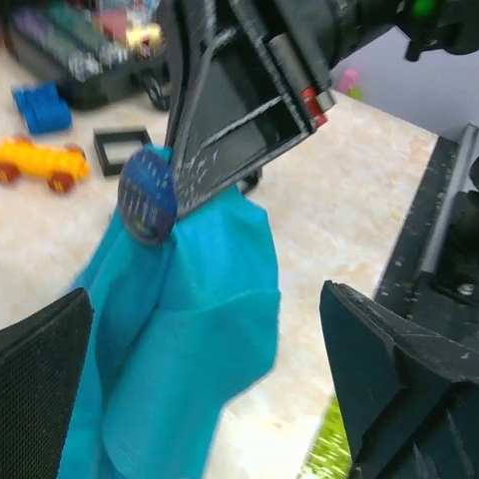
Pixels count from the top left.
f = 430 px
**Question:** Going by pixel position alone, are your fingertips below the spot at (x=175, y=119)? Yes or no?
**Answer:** Yes.

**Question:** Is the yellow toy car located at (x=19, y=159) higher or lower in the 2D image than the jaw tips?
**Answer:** In the 2D image, the yellow toy car located at (x=19, y=159) appears higher than the jaw tips.

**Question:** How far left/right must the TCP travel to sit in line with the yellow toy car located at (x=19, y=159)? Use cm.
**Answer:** Approximately 21.9 centimetres left.

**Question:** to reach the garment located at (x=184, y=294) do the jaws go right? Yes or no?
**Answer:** no

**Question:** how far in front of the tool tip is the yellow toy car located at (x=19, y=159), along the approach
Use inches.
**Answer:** Around 12.0 inches forward.

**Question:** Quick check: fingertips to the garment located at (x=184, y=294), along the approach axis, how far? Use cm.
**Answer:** It's 3.0 centimetres.

